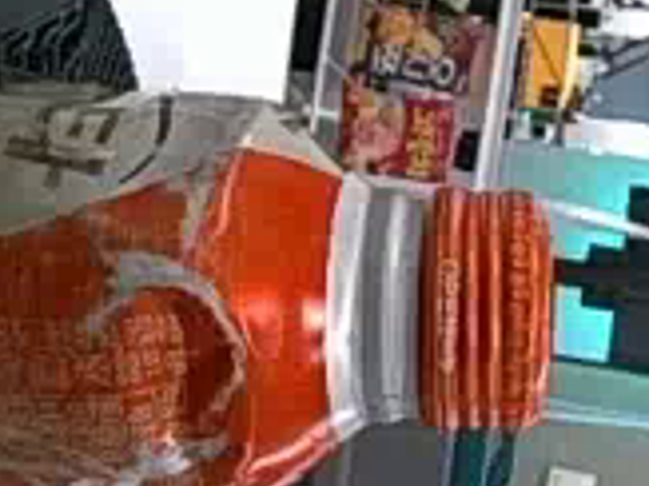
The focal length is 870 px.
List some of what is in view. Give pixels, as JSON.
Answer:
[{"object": "orange-red bottle", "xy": [109, 300]}]

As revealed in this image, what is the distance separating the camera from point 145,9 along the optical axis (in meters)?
0.57

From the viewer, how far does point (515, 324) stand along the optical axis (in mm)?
133

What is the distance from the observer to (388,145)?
60.45 inches

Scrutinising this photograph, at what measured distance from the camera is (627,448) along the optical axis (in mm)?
2166

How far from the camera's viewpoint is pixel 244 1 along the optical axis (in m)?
0.68

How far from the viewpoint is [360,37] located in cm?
153.1

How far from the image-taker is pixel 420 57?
1.54 metres
